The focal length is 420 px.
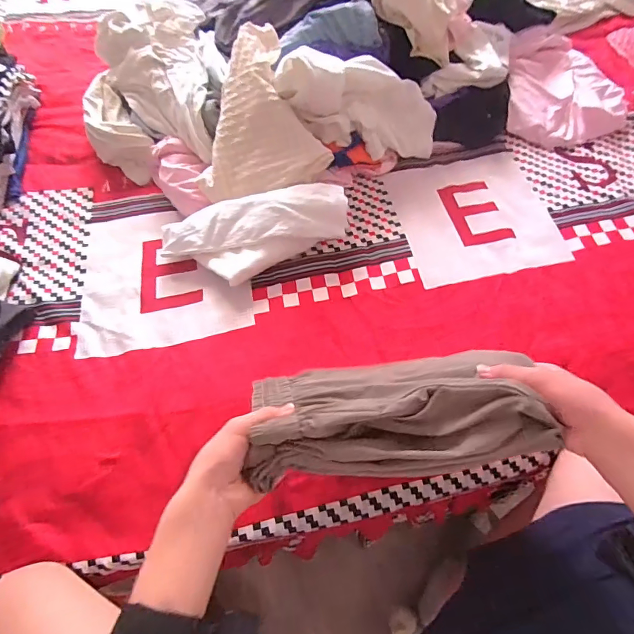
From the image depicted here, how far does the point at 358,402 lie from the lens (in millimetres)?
399

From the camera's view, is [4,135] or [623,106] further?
[623,106]

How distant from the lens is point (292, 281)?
0.740 metres

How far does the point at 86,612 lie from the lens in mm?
542

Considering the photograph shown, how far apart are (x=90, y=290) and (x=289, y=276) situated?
35.3 centimetres

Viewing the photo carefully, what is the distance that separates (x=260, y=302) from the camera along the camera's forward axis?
0.721 metres

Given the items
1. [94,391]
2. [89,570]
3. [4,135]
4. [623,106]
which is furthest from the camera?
[623,106]

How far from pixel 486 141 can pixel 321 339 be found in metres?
0.616

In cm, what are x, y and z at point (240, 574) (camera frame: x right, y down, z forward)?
(-16.6, 56.3, 91.5)

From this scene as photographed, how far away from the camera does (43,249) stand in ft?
2.593

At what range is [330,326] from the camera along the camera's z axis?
2.308 feet

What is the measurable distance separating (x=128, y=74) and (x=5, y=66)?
252mm

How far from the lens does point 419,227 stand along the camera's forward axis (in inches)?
31.81

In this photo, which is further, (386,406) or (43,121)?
(43,121)

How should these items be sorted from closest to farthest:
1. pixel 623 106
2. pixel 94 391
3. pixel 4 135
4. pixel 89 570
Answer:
pixel 89 570, pixel 94 391, pixel 4 135, pixel 623 106

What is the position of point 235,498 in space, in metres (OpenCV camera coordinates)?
(-0.073, 0.162, 0.374)

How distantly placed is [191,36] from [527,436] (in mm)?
980

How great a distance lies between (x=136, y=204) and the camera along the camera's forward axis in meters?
0.849

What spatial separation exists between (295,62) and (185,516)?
27.79 inches

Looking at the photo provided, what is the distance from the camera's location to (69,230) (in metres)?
0.816

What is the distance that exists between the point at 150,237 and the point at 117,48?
16.87 inches

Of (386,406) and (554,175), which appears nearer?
(386,406)

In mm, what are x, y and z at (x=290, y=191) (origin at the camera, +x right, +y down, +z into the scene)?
(-47, -223, 744)
